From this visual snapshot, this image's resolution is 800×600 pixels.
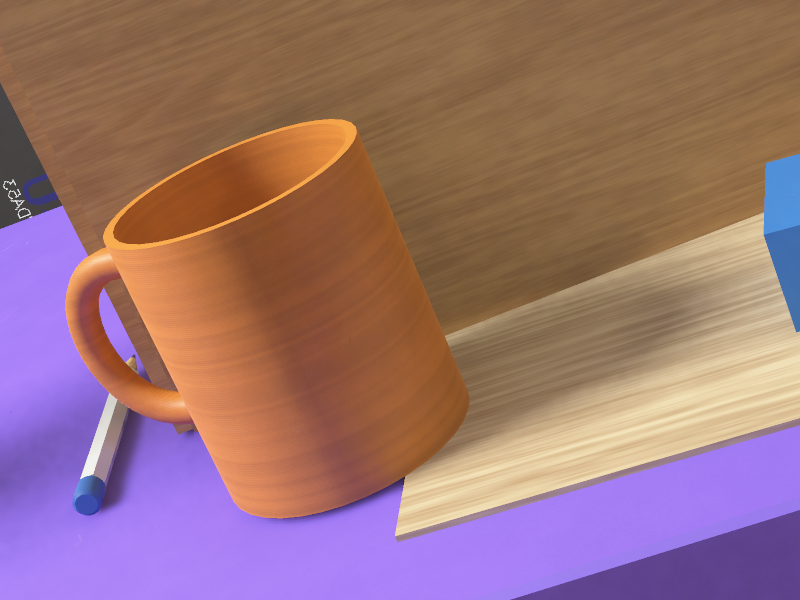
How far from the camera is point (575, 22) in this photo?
49.3cm

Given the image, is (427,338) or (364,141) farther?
(364,141)

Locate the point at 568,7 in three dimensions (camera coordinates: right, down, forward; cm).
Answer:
(5.0, -8.7, 49.2)

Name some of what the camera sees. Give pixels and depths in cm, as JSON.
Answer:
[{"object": "pencil", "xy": [102, 454], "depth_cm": 53.5}]

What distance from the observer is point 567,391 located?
1.511 ft

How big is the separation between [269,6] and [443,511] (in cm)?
16.2

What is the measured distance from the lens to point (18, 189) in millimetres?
1106

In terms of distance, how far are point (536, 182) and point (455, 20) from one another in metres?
0.057

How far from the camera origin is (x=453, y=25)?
492 mm

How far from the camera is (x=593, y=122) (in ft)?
1.657

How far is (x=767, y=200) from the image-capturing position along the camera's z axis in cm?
44.8

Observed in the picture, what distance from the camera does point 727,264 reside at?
494mm

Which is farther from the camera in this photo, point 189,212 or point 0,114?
point 0,114

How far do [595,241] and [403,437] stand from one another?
10.8 cm

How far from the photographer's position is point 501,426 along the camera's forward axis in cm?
45.7

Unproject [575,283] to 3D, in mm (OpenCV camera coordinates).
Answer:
(56, -5, 524)

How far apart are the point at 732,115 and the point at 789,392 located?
123mm

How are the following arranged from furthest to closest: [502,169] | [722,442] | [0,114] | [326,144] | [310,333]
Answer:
[0,114] > [502,169] > [326,144] > [310,333] > [722,442]
